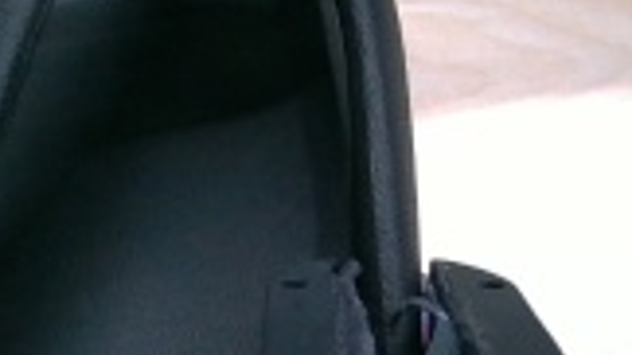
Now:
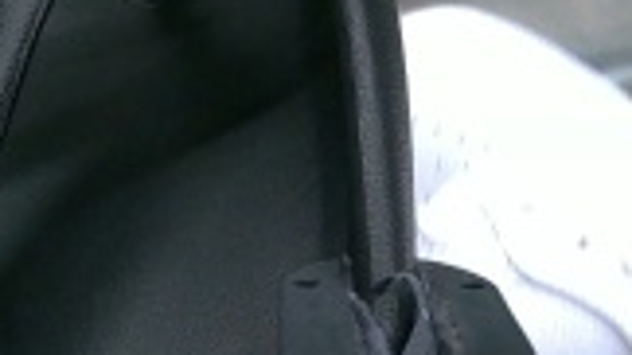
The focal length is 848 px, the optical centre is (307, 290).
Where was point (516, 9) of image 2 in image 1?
out of view
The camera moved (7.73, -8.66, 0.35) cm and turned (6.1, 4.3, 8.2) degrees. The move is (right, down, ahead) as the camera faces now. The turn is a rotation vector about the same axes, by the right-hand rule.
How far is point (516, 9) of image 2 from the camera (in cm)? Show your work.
In image 1: out of view, so can't triangulate
Estimated depth ≈ 33.1 cm
